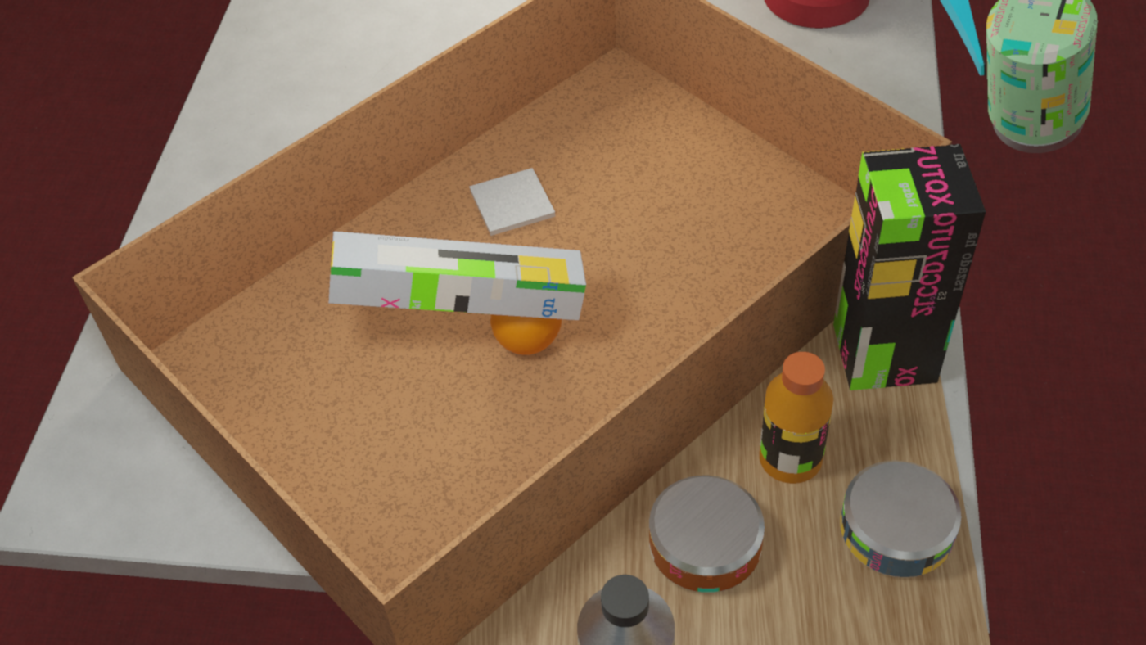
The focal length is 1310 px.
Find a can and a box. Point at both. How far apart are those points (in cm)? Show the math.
Can: pixel (900, 518), depth: about 95.8 cm
Box: pixel (905, 264), depth: about 95.8 cm
Offset in the image plane: about 18.6 cm
Depth offset = 95.8 - 95.8 = 0.0 cm
Straight-line distance = sqrt(offset in the image plane^2 + depth offset^2) = sqrt(18.6^2 + 0.0^2) = 18.6 cm
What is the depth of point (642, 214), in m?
1.21
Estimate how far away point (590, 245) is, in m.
1.19
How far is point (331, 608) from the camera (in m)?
1.66
